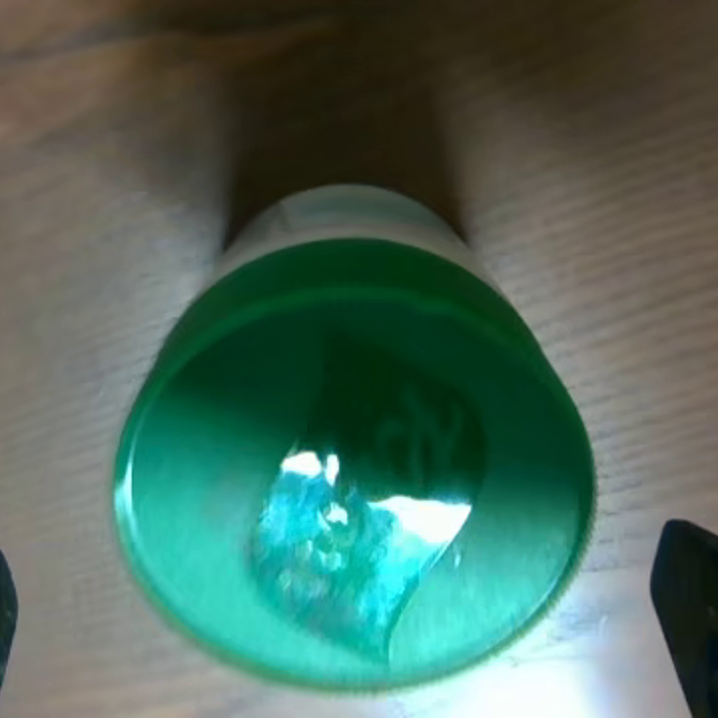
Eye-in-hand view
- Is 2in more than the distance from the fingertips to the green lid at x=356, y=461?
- Yep
